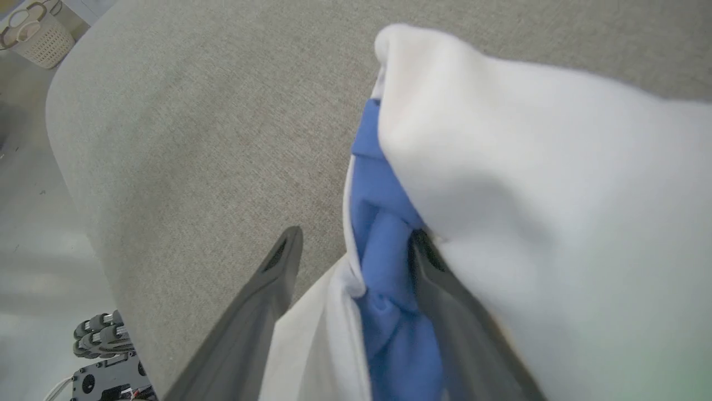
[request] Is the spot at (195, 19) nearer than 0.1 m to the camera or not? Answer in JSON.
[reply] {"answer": false}
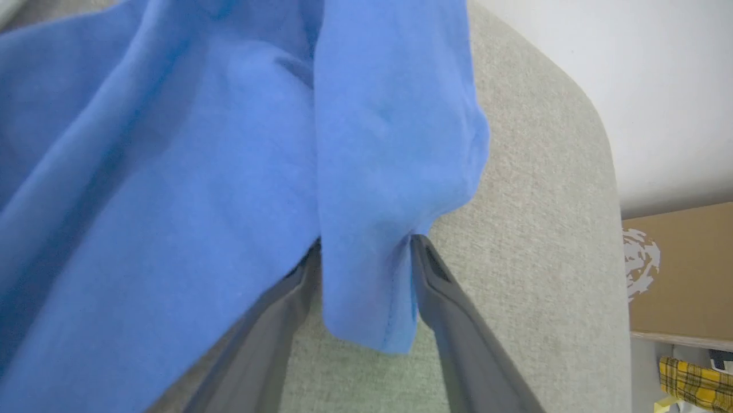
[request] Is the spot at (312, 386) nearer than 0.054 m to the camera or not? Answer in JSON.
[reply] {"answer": false}
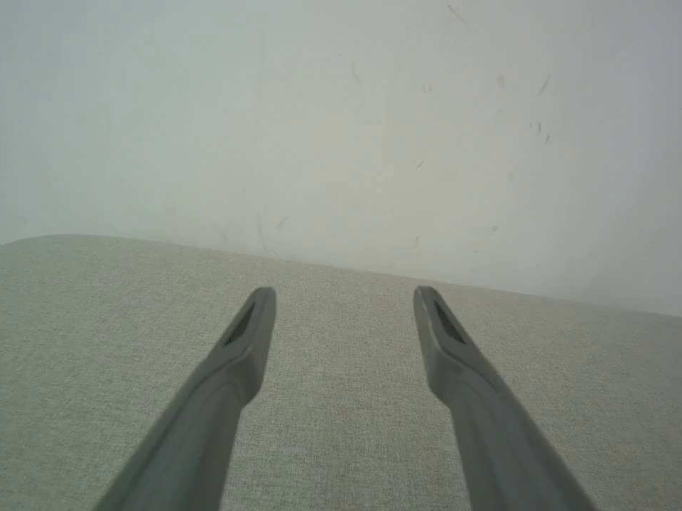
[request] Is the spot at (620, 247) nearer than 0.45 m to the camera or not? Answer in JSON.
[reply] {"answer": false}
